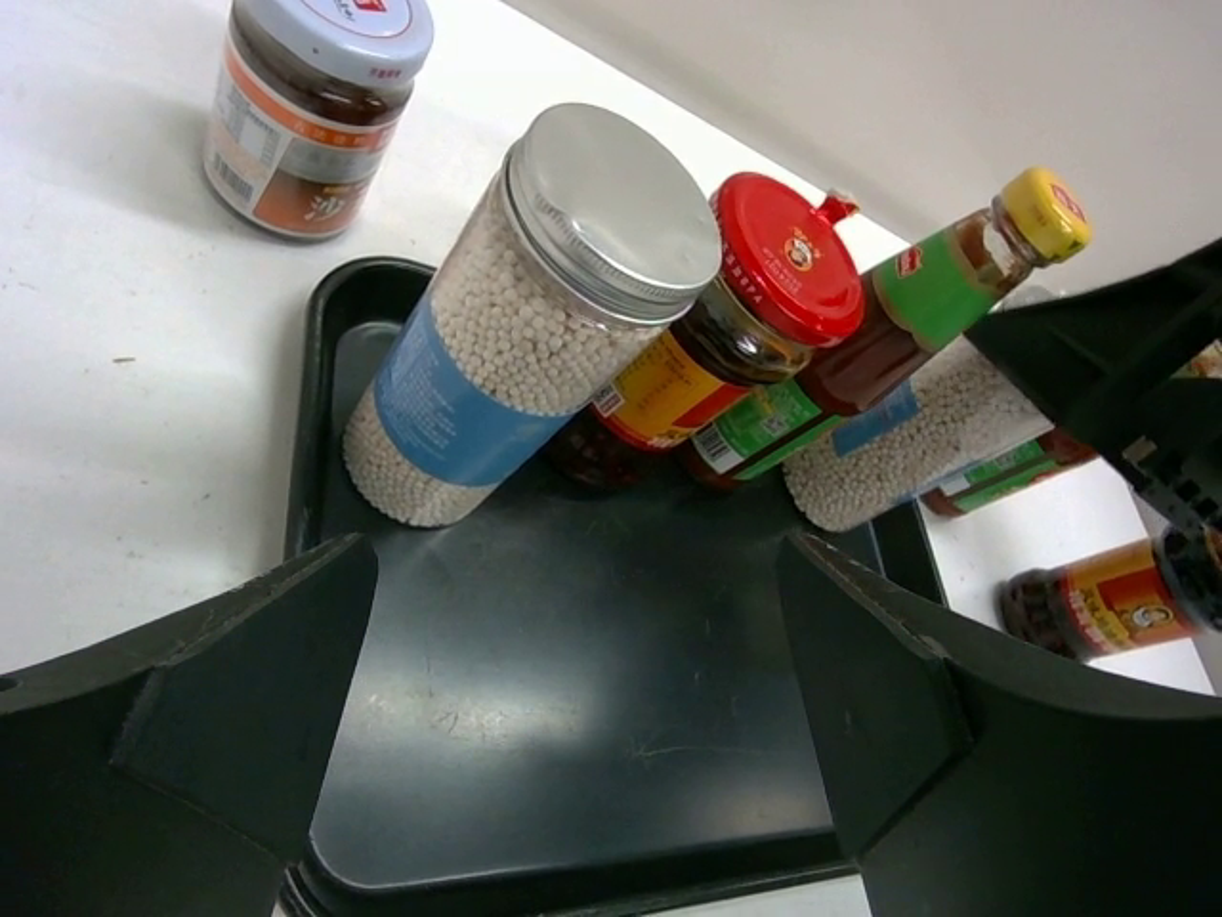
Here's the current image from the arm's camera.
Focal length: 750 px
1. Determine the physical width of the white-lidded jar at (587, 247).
about 5.3 centimetres
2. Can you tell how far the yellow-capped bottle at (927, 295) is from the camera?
about 27.0 centimetres
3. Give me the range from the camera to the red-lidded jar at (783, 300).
about 22.7 centimetres
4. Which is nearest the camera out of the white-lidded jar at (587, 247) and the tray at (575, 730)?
the white-lidded jar
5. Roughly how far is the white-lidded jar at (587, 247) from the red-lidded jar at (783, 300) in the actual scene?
about 8.7 centimetres
